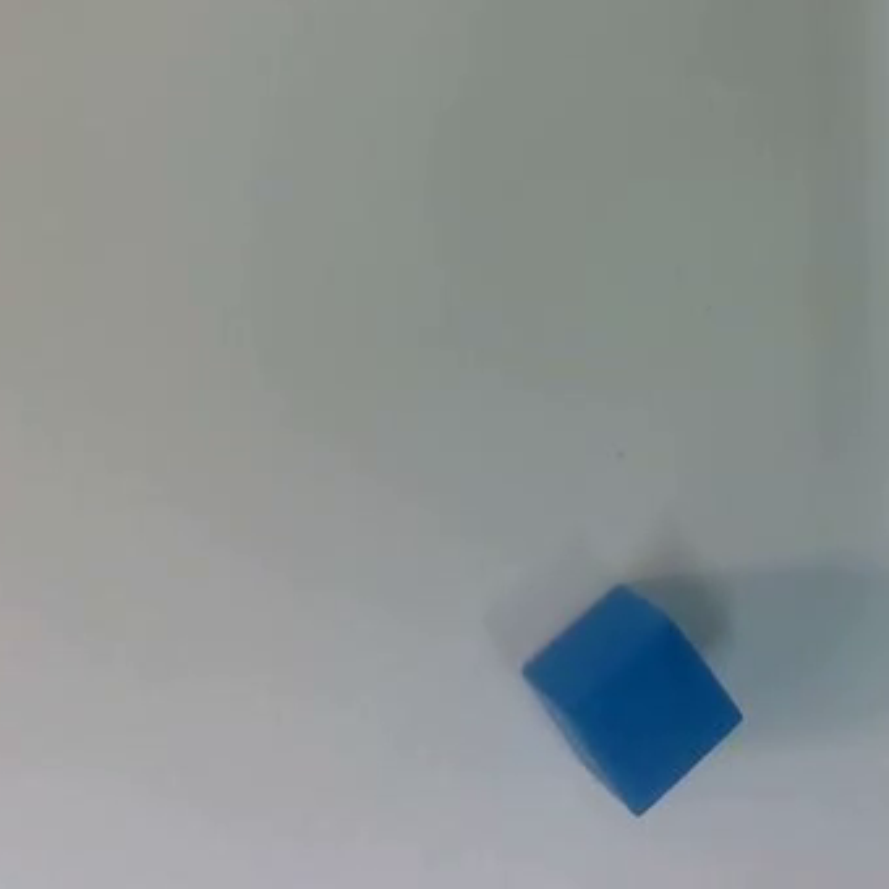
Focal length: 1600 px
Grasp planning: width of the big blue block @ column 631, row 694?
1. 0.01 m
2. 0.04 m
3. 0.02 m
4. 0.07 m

2

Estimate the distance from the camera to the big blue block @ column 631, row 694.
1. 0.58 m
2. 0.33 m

2

